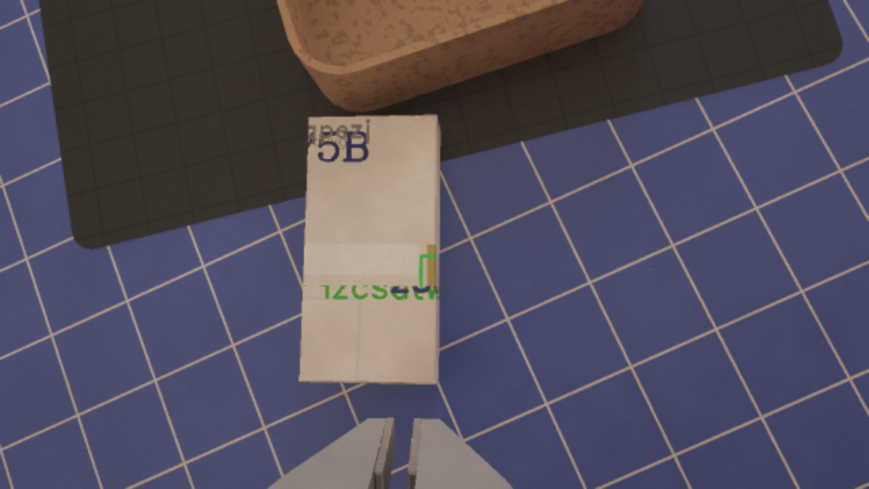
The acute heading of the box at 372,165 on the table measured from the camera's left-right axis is 90 deg.
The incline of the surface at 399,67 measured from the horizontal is 90 deg.
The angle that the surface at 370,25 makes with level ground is 0 deg.
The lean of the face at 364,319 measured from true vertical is 90 deg.
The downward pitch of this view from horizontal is 82 deg.
